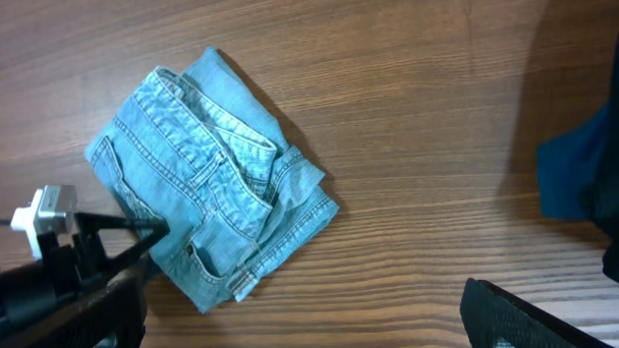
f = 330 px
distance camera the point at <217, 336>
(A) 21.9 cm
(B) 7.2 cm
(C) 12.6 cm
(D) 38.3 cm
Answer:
(D) 38.3 cm
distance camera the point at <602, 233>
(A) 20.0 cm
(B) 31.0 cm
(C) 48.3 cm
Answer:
(B) 31.0 cm
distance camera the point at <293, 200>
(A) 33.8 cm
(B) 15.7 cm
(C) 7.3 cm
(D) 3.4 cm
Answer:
(A) 33.8 cm
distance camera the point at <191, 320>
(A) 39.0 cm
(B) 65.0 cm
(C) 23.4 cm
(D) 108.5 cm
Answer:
(A) 39.0 cm
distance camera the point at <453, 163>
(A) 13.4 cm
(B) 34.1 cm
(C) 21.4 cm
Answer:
(B) 34.1 cm
